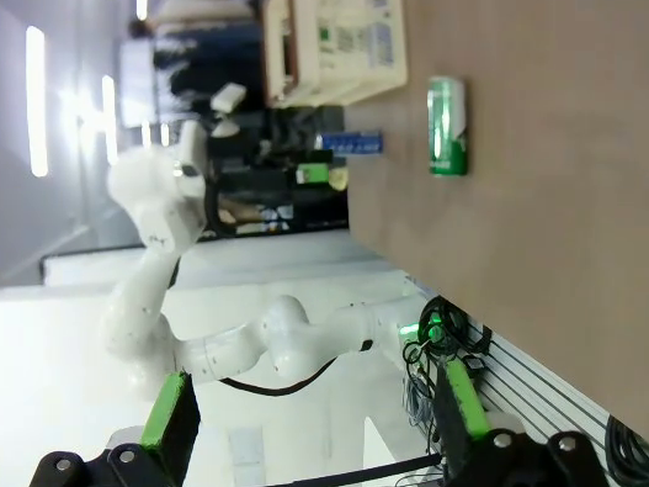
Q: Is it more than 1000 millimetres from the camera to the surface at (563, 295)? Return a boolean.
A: false
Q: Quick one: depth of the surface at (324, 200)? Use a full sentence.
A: The surface at (324, 200) has a depth from the camera of 1816 millimetres.
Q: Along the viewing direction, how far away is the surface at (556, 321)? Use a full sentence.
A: The distance from the camera to the surface at (556, 321) comes out to 449 millimetres.
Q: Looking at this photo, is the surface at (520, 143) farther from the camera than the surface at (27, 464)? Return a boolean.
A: false
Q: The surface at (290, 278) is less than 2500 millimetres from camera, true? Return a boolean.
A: true
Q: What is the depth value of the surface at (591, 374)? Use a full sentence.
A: Looking through the camera, the surface at (591, 374) is about 393 millimetres away.
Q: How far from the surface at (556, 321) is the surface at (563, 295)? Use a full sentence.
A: The surface at (556, 321) lies at a distance from the surface at (563, 295) of about 34 millimetres.
